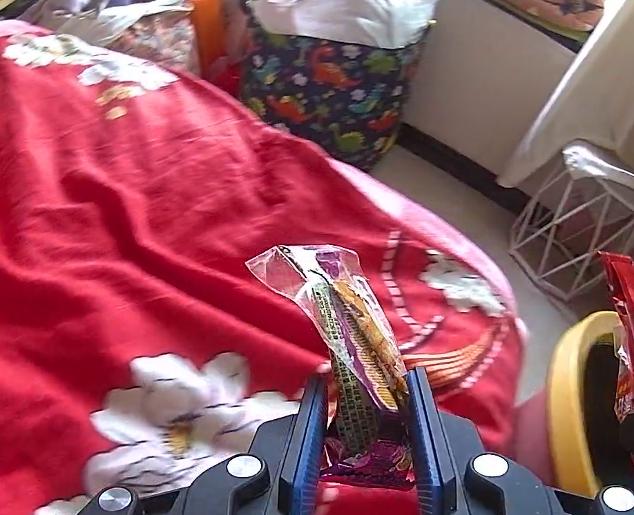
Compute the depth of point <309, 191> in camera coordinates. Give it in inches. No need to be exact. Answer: 12
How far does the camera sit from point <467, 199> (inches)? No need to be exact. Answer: 56
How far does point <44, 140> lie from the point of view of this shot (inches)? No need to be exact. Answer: 11
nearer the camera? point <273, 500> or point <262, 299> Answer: point <273, 500>
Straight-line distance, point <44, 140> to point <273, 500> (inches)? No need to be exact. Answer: 13
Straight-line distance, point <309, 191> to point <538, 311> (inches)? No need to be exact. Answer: 42
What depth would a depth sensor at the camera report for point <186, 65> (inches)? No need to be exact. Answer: 50
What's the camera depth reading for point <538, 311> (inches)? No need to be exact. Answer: 44
